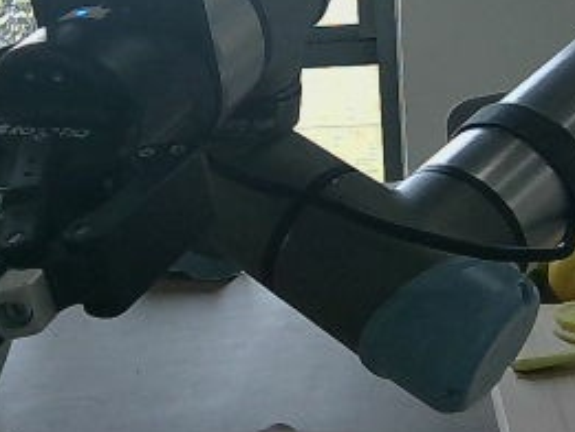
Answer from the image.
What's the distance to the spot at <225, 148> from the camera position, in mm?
462mm
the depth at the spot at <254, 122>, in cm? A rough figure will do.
46cm
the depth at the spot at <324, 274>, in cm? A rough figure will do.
45cm
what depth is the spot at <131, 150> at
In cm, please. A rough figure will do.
33cm
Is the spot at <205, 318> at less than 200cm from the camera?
Yep
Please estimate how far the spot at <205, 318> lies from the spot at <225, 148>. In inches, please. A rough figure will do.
19in
